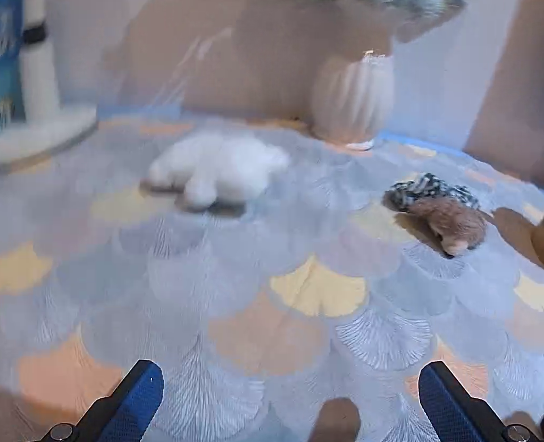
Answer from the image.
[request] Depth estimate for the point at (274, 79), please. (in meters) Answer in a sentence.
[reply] The image puts the point at (274, 79) at a depth of 0.397 m.
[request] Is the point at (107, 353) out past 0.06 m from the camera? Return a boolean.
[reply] True
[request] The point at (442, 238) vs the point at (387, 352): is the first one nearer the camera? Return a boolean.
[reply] False
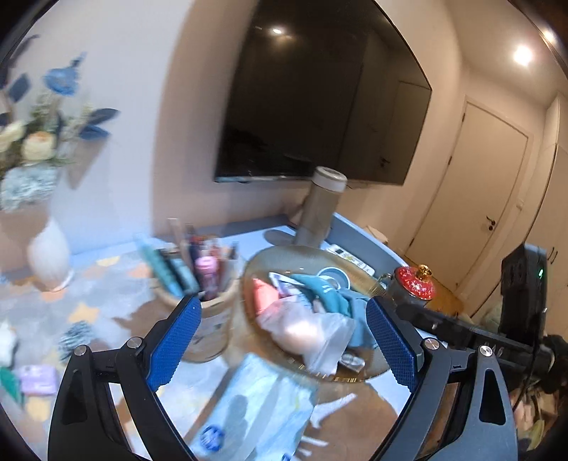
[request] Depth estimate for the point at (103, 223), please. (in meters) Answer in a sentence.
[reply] The image puts the point at (103, 223) at a depth of 0.320 m.
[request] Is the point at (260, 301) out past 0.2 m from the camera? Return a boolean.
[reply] True
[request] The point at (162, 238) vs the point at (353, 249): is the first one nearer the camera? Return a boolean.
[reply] True
